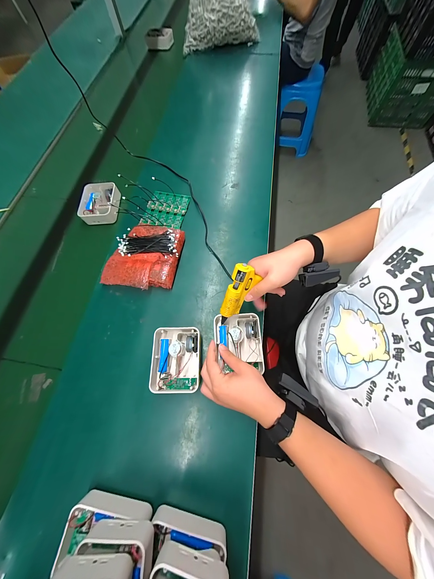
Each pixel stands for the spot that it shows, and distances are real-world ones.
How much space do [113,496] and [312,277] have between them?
1.781 feet

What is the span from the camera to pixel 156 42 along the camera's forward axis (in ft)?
3.04

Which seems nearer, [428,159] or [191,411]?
[191,411]

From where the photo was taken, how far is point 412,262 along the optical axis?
0.776 ft

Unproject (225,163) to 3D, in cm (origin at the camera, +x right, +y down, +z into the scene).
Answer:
(2.9, -43.0, 64.7)

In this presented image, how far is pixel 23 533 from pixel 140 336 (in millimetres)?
378

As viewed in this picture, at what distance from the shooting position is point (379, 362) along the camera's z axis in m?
0.27

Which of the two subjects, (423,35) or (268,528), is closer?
(268,528)

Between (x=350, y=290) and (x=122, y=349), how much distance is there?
1.618ft

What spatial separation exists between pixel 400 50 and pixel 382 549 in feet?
8.97

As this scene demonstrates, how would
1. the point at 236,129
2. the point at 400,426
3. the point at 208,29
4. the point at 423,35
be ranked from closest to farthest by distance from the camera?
the point at 400,426 → the point at 236,129 → the point at 208,29 → the point at 423,35

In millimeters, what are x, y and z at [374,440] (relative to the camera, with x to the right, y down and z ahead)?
(220, 210, 264)

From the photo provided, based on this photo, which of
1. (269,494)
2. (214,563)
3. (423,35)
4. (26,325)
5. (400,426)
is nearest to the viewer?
(400,426)

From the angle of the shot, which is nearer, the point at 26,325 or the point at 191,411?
the point at 191,411

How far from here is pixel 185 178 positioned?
619mm

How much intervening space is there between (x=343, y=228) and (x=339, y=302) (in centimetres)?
15.2

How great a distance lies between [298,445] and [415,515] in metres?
0.13

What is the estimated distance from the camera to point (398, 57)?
1457mm

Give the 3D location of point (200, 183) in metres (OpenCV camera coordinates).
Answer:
(-0.052, -0.338, 0.604)

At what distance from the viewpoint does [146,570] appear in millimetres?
246

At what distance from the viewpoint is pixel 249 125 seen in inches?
28.05

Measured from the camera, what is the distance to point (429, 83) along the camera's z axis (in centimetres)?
139.1

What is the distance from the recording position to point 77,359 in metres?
0.44
